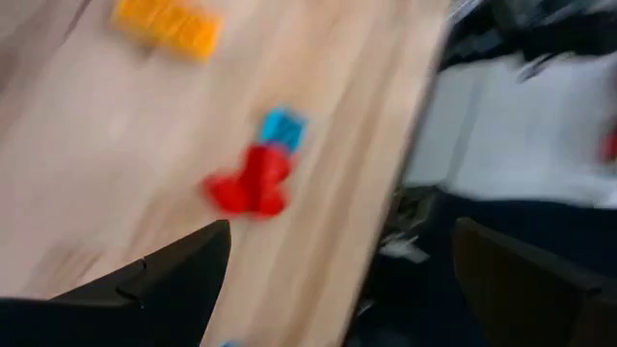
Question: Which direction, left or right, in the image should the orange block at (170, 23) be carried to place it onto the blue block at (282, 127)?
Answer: right

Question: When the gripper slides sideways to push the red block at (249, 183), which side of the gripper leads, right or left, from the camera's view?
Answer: left

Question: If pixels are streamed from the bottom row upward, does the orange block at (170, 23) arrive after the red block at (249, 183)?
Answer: yes

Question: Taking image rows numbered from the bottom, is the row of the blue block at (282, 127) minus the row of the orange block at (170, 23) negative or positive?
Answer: negative

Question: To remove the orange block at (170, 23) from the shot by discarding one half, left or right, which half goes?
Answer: left

